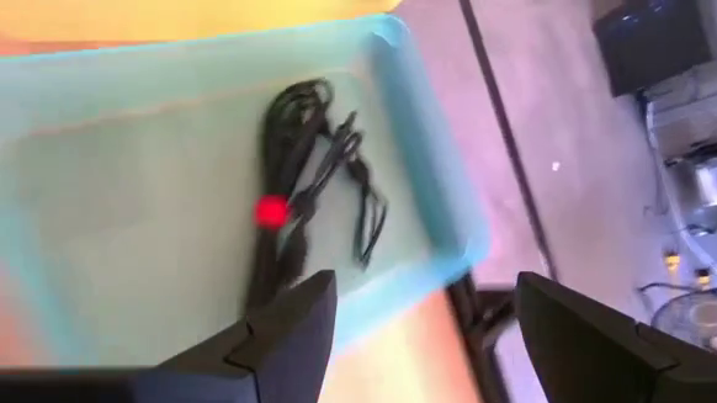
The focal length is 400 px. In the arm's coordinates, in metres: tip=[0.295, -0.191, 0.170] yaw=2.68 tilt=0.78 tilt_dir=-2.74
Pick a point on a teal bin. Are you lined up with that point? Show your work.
Teal bin: pixel (129, 173)
Where the gripper would land if lowered vertically: (256, 297)
Offset right in the picture ≈ -0.079 m
Offset up in the picture ≈ 0.069 m
Picture right, in the arm's axes = (cos(yaw), sin(yaw)) = (cos(2.68), sin(2.68)) = (-0.895, 0.445)
Picture up, in the arm's axes = (-sin(yaw), cos(yaw)) = (-0.445, -0.895)
Move = offset right · picture right + offset up · picture up = -0.079 · (-0.895, 0.445) + 0.069 · (-0.445, -0.895) = (0.040, -0.097) m
Goal = tip + move = (0.295, -0.191) + (0.040, -0.097) = (0.335, -0.288) m
Length of the move = √(0.040² + (-0.097)²) = 0.105 m
Lined up (within 0.02 m)? 0.105 ≥ 0.02, so no
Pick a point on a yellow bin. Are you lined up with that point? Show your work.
Yellow bin: pixel (37, 20)
Where the gripper would land if lowered vertically: (256, 297)
Offset right in the picture ≈ -0.124 m
Offset up in the picture ≈ 0.134 m
Picture right, in the arm's axes = (cos(yaw), sin(yaw)) = (cos(2.68), sin(2.68)) = (-0.895, 0.445)
Picture up, in the arm's axes = (-sin(yaw), cos(yaw)) = (-0.445, -0.895)
Move = offset right · picture right + offset up · picture up = -0.124 · (-0.895, 0.445) + 0.134 · (-0.445, -0.895) = (0.051, -0.175) m
Goal = tip + move = (0.295, -0.191) + (0.051, -0.175) = (0.346, -0.366) m
Length of the move = √(0.051² + (-0.175)²) = 0.182 m
Lined up (within 0.02 m)? 0.182 ≥ 0.02, so no
